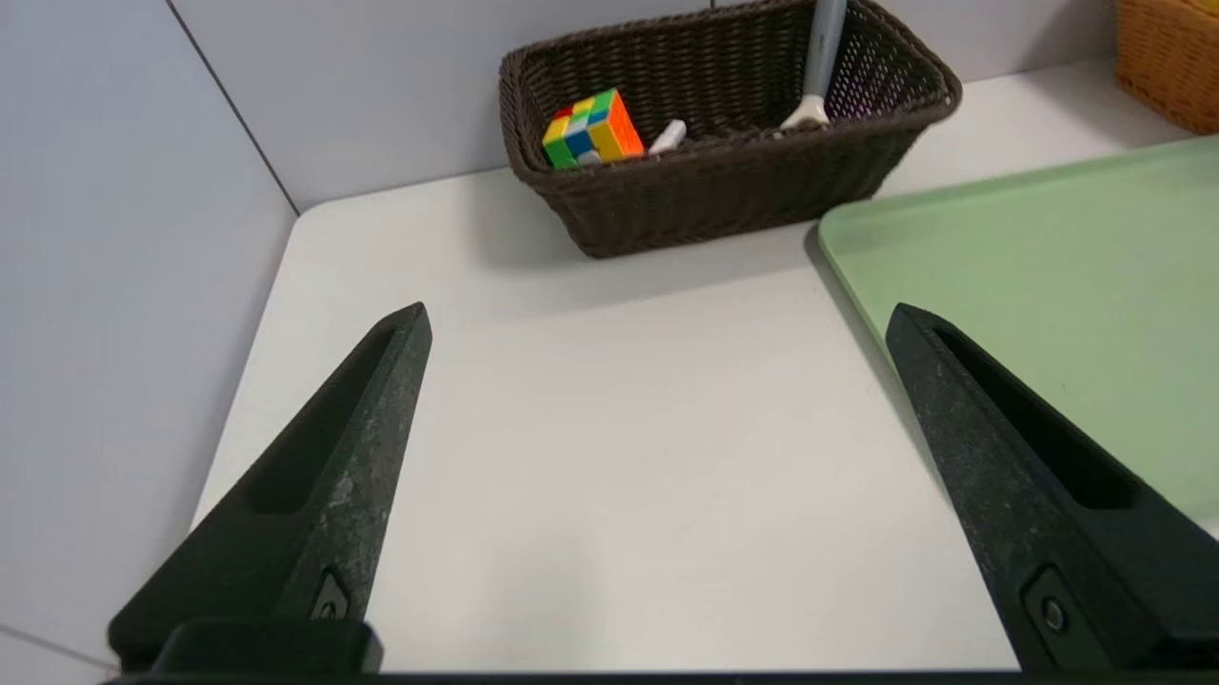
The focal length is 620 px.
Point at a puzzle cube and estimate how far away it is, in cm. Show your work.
Location: (590, 136)
Endpoints: (547, 152), (629, 120)
Size in the image = √((629 − 547)² + (152 − 120)²) = 88 px
True size ≈ 6.9 cm
Depth = focal length × true size / size in the image = 620 × 6.9 / 88 = 48.6 cm
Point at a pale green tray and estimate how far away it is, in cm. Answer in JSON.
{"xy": [1060, 258], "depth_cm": 40.6}
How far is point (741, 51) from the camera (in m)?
0.51
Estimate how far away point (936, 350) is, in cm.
10.5
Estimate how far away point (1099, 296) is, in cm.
38.2
